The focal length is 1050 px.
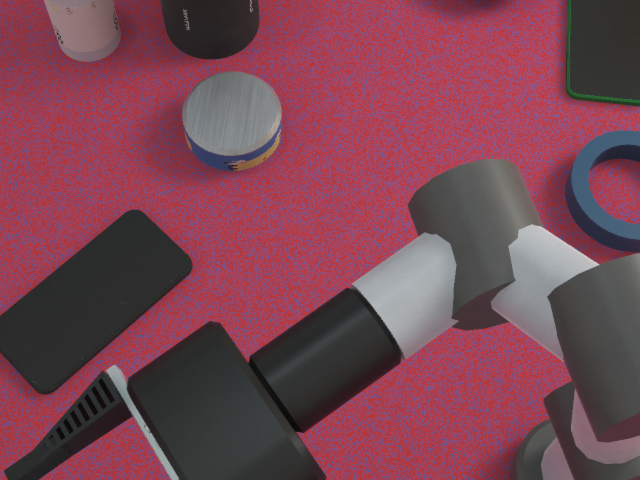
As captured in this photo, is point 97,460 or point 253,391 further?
point 97,460

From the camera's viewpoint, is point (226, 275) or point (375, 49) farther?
point (375, 49)

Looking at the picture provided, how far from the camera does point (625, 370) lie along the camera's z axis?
1.516 ft

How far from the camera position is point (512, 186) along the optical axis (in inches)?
21.23

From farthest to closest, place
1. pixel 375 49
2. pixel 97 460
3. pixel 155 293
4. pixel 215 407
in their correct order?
pixel 375 49 → pixel 155 293 → pixel 97 460 → pixel 215 407

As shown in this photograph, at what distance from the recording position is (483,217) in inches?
20.70

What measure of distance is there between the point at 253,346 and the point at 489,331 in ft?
0.63

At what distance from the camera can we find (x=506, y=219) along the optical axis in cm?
52.6

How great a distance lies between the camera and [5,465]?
79.6 centimetres

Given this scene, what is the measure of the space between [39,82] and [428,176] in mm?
359

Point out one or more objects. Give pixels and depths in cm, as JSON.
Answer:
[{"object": "phone", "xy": [90, 300], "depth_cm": 84.6}]

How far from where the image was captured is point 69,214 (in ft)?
2.92

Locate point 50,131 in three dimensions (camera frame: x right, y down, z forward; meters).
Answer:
(-0.237, -0.095, 0.924)

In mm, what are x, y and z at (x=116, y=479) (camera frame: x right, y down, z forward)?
(-154, 181, 792)

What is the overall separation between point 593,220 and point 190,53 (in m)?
0.39

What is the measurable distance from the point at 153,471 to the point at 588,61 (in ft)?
1.73

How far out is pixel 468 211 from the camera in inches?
20.83

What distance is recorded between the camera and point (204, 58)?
3.144 feet
